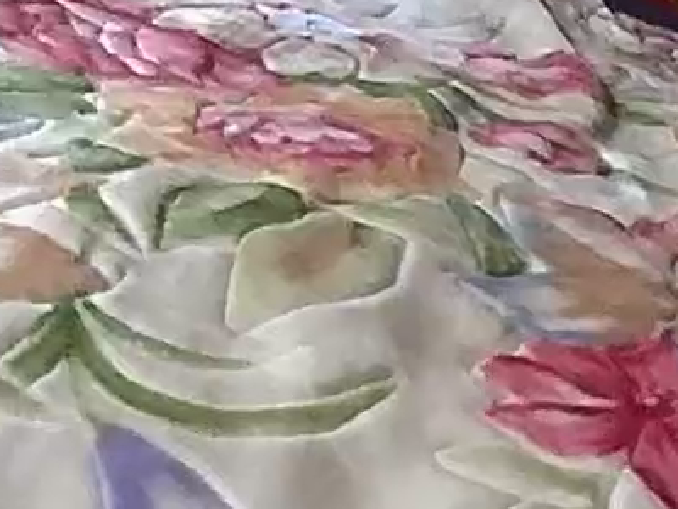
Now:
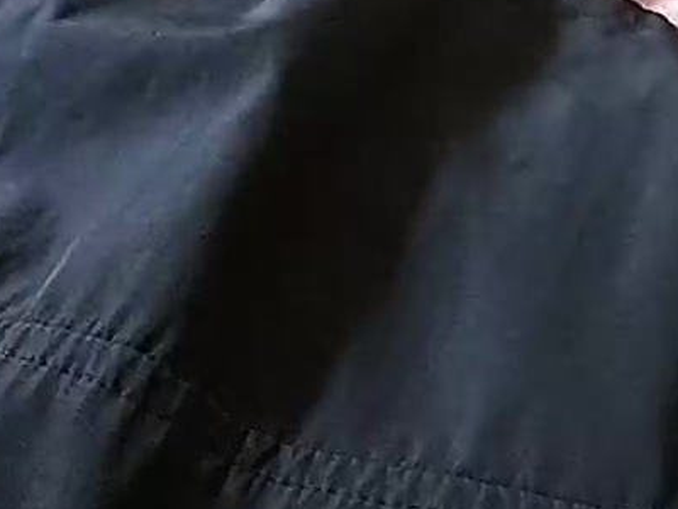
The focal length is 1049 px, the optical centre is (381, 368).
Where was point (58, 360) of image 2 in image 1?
out of view
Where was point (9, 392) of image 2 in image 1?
out of view
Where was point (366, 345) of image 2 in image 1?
out of view
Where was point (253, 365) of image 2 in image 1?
out of view
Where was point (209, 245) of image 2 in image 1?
out of view
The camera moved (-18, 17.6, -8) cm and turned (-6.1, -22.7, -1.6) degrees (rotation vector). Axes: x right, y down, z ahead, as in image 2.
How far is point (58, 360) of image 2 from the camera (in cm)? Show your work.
Same point in image 1: out of view, so can't triangulate
Estimated depth ~ 15.6 cm
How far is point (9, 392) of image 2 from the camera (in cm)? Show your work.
Same point in image 1: out of view, so can't triangulate
Estimated depth ~ 15.3 cm
